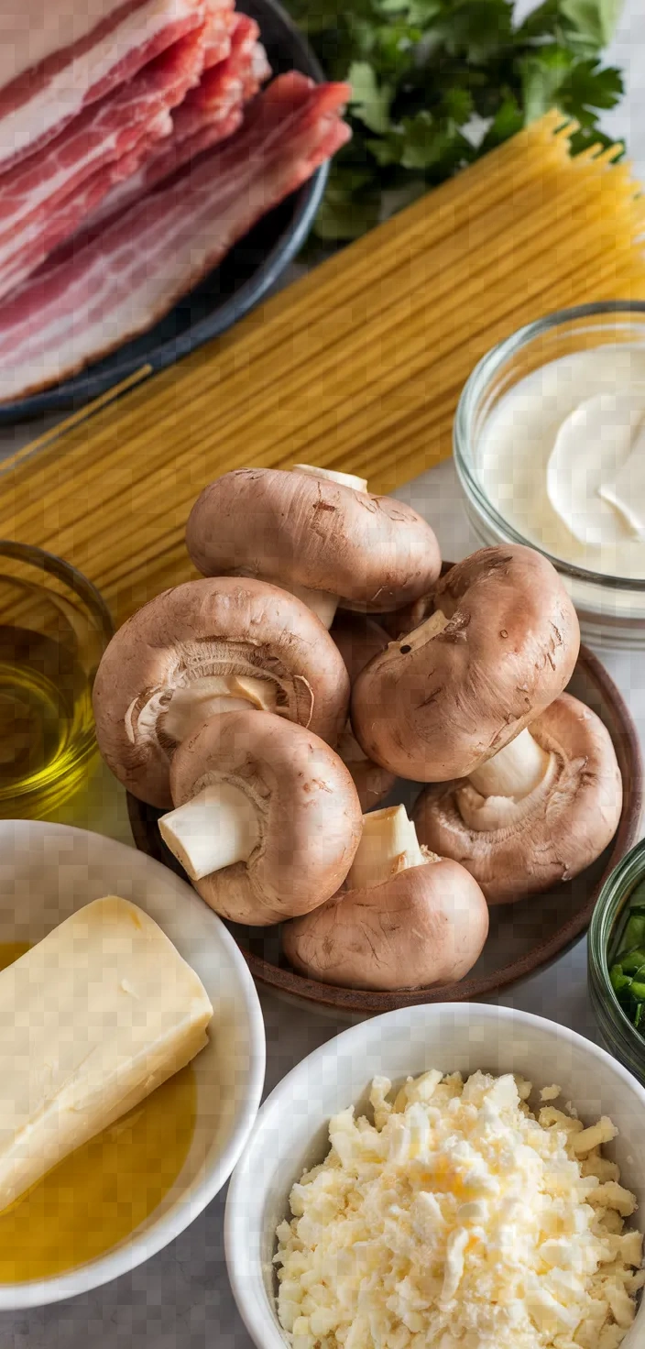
**Taking depth into account, what's the distance between the cremini mushroom at x=313, y=537 and the spot at x=2, y=259? (Unit: cm) A rough figure will do. Digits only.**
14

**Taking depth into account, what's the distance between the spot at x=232, y=412 and the spot at x=584, y=1077? (Unit: cm) A rough figure will do. Digits only.**
19

**Which is nearer to us in this shot, the cremini mushroom at x=313, y=537 or the spot at x=2, y=259?**
cremini mushroom at x=313, y=537

**distance from camera to the spot at x=532, y=63? (Unit: cm) A rough figure will do. Digits only.**
49

**Answer this for the image: the spot at x=232, y=412 closer to the camera than the spot at x=584, y=1077?**
No

